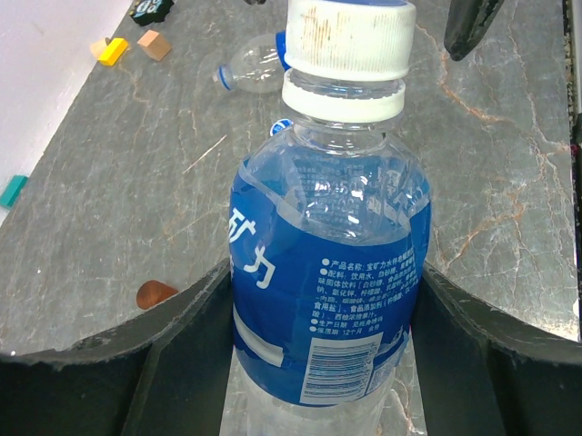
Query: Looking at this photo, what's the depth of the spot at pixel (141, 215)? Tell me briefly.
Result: The spot at pixel (141, 215) appears at a camera distance of 19.1 inches.
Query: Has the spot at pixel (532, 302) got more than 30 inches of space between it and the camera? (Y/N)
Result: N.
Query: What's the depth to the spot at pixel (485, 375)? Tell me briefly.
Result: Along the camera's viewing axis, the spot at pixel (485, 375) is 2.8 inches out.
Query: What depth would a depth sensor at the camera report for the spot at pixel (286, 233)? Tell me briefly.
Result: Looking through the camera, the spot at pixel (286, 233) is about 3.9 inches away.
